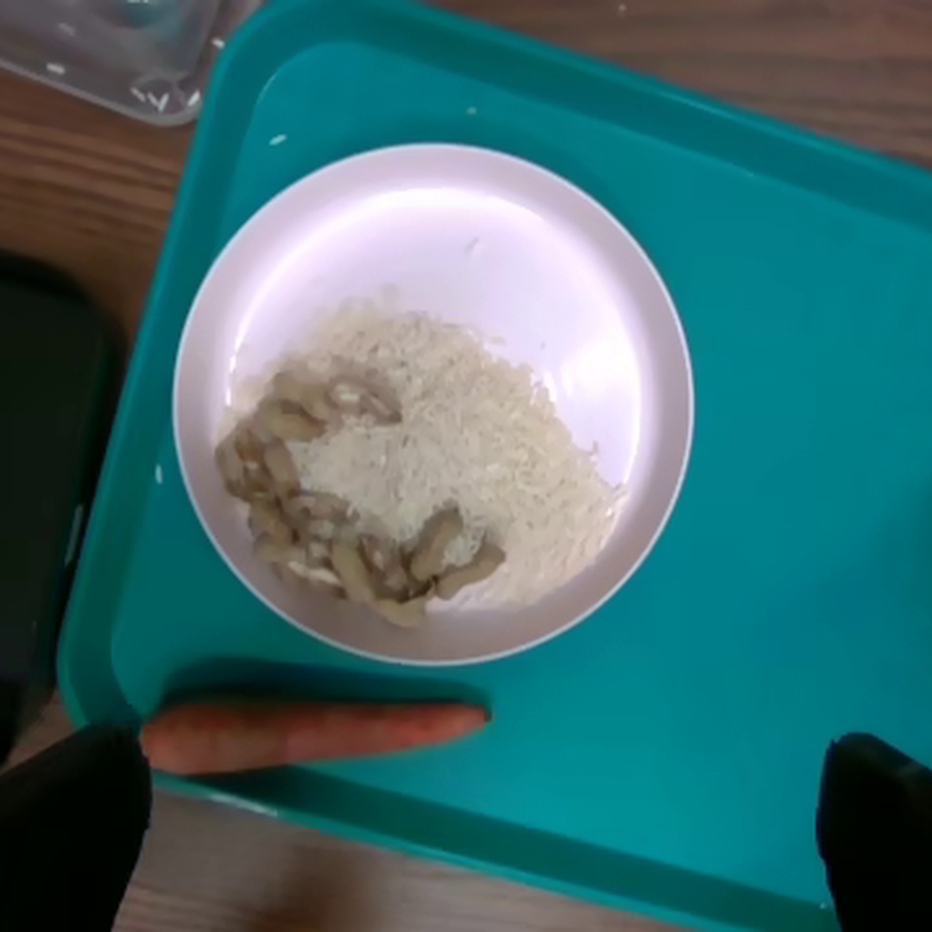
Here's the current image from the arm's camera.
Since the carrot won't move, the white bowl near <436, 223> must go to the left in the image to meet it.
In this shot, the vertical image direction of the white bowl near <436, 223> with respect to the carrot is up.
